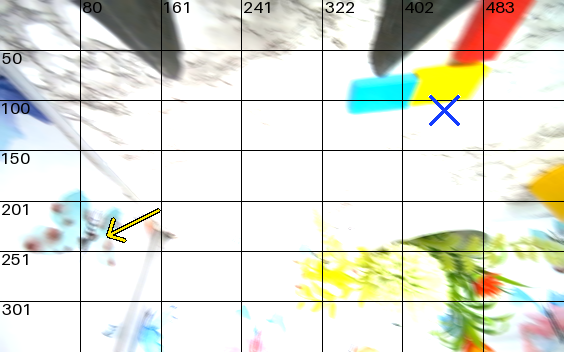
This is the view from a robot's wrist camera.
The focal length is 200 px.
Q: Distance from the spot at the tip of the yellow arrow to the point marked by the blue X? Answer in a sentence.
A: The 3D distance between the point marked by the blue X and the spot at the tip of the yellow arrow comes to 20.9 inches.
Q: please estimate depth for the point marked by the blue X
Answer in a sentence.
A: The depth of the point marked by the blue X is 8.9 inches.
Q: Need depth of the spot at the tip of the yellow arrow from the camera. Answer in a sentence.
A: The spot at the tip of the yellow arrow lies at roughly 13.6 inches from the camera.
